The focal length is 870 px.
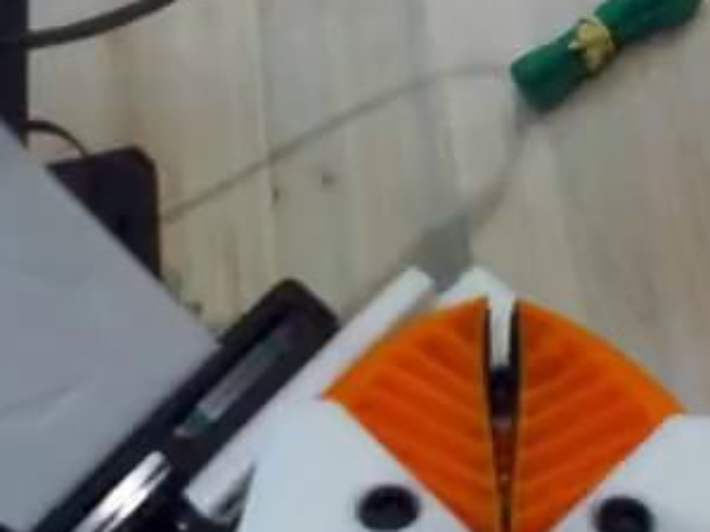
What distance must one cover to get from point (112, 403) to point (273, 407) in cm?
3.3

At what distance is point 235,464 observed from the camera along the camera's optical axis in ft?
0.610

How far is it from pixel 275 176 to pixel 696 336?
21.4 cm

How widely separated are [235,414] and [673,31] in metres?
0.309

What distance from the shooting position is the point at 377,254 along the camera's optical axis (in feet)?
1.337

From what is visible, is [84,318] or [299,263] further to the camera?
[299,263]

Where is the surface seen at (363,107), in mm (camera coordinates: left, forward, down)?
(-5, 434, -78)

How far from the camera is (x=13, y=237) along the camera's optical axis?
0.562ft

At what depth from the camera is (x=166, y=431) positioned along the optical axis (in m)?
0.193

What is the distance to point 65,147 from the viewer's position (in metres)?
0.474

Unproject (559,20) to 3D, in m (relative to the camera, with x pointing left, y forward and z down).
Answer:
(-0.101, 0.419, -0.121)

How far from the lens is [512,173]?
1.314 feet

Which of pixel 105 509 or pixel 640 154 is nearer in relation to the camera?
pixel 105 509

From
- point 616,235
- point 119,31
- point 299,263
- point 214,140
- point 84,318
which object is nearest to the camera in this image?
point 84,318

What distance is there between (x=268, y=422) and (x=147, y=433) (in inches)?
1.01

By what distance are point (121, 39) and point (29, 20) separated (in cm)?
6.0

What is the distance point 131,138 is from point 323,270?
13.1cm

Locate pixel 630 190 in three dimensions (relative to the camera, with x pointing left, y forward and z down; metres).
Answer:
(-0.125, 0.382, -0.035)

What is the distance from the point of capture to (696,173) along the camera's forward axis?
375mm

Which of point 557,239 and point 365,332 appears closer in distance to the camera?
point 365,332

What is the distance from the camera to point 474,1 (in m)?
0.435

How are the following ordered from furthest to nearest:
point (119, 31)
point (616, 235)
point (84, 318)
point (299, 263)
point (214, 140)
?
point (119, 31), point (214, 140), point (299, 263), point (616, 235), point (84, 318)

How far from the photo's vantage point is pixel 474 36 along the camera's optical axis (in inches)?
16.89
